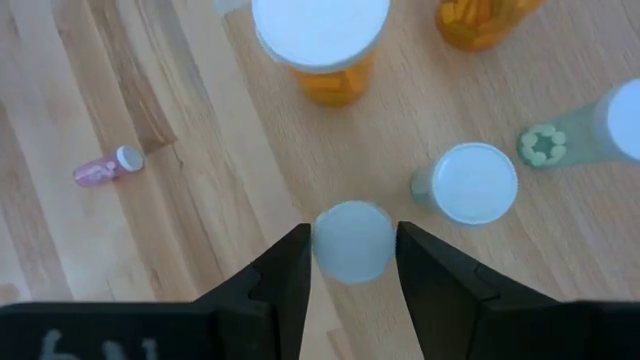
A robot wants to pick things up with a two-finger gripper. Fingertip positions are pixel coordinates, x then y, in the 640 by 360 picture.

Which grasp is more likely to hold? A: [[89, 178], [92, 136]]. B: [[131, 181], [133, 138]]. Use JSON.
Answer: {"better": "B", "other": "finger_hits_object"}

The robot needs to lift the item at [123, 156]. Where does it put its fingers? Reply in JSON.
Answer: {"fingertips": [[120, 135], [144, 184]]}

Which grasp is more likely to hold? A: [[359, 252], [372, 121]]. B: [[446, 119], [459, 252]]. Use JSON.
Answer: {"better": "B", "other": "misses"}

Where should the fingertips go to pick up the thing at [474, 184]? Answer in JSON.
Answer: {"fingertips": [[445, 126], [450, 245]]}

